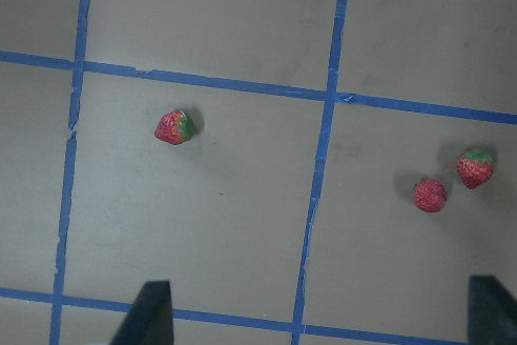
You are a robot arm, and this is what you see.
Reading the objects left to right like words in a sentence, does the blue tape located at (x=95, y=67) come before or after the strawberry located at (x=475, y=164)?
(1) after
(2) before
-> 2
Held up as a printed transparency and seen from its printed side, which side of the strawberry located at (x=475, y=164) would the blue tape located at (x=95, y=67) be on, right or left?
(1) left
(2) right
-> 1
